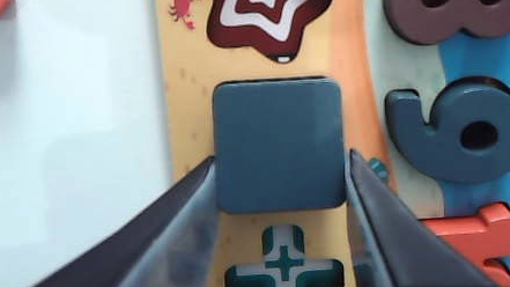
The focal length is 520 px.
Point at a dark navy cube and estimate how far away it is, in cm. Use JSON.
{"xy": [279, 126], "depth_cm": 11.7}
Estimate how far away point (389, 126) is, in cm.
14.8
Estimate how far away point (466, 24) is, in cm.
13.8
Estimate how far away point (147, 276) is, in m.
0.072
